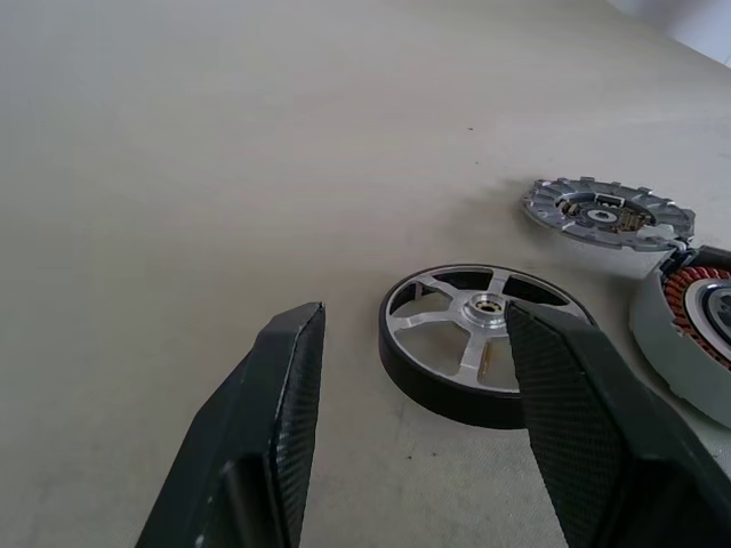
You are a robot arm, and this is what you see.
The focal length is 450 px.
how about point (x=356, y=505), is it farther than 10 centimeters from the camera
Write 1 for yes and 0 for no.
Answer:
1
point (x=374, y=285) further from lens than point (x=311, y=306)
Write 1 for yes and 0 for no.
Answer:
1
What distance is point (x=371, y=426) from the camera at in centimetres? Tell me briefly.
Answer:
Looks like 16.3 centimeters.
Can you tell how far point (x=553, y=321) is from the camera in centimetres? Tell me briefly.
Answer:
Depth: 8.3 centimeters.
distance from camera to point (x=433, y=365) in centimetres? Tell me briefly.
Answer:
Estimated at 17.0 centimeters.
